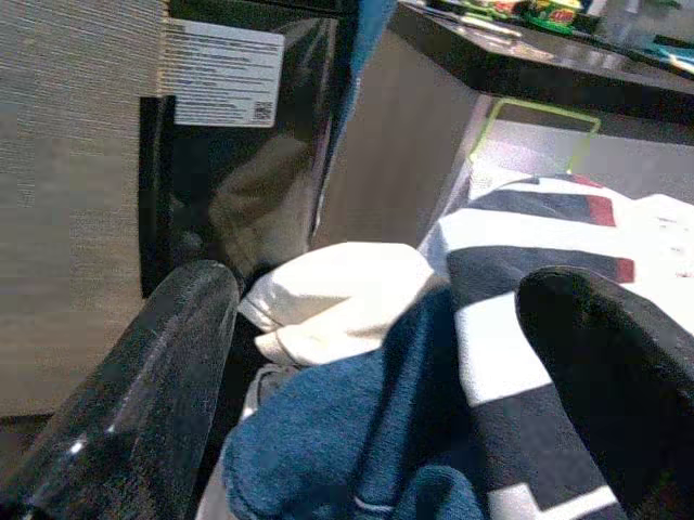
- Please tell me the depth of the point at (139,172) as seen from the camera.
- approx. 23.5 cm
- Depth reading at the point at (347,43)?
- approx. 24.9 cm
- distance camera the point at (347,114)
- approx. 27.9 cm
